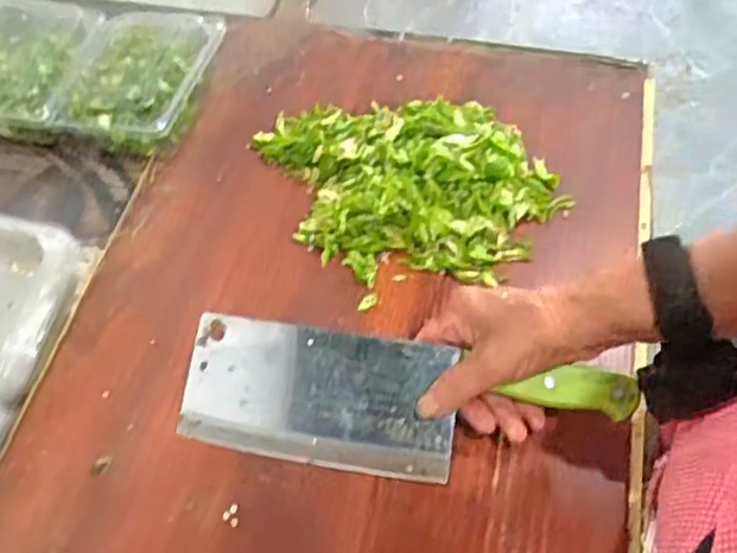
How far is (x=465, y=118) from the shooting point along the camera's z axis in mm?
593

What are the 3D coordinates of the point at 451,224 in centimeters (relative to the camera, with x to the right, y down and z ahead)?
(6.3, -3.9, 53.9)

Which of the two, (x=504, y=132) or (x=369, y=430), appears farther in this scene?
(x=504, y=132)

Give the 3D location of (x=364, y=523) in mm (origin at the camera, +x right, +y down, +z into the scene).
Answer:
(-2, 153, 440)

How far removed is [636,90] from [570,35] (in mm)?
1657

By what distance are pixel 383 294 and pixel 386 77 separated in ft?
0.79

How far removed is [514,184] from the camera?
563 millimetres

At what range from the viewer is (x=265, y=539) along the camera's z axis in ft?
1.43

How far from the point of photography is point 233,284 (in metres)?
0.54

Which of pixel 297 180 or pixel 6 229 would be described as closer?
pixel 6 229

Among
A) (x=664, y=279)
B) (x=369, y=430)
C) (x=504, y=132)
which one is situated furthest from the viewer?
(x=504, y=132)

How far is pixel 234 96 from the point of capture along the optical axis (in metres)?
0.64

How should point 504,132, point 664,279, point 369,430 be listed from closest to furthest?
point 664,279
point 369,430
point 504,132

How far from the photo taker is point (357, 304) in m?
0.52

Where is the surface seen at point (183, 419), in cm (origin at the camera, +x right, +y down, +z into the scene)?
(-12.3, 9.5, 47.2)

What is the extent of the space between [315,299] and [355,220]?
0.07 meters

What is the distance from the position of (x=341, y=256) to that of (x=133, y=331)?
0.16 meters

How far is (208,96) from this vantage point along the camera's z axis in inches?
24.71

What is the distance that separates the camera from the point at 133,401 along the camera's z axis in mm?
482

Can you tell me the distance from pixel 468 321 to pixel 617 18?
1889mm

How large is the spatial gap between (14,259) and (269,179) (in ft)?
0.66

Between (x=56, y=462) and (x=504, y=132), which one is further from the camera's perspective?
(x=504, y=132)

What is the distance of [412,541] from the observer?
43.4cm
